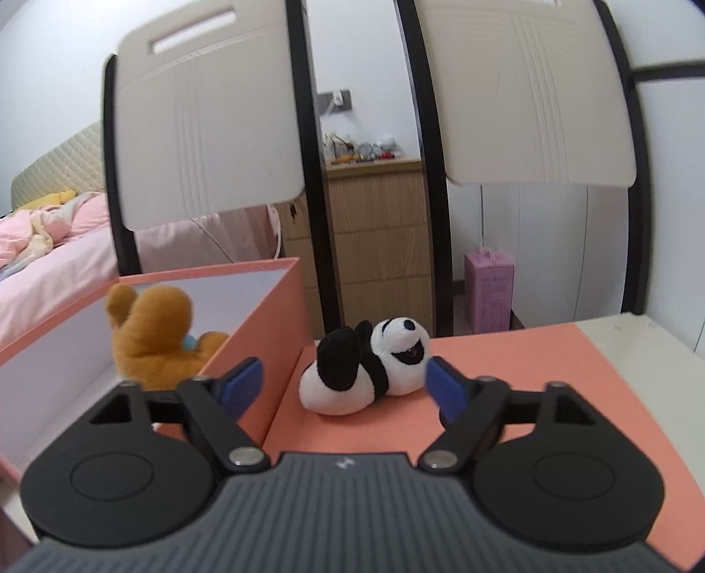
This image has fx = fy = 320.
pixel of the pink carton: [488, 286]
bear visible: true
further back: point [569, 399] or point [530, 159]: point [530, 159]
small plush panda position in the image: [353, 378]
the box @ [272, 317] camera depth (centimeters): 27
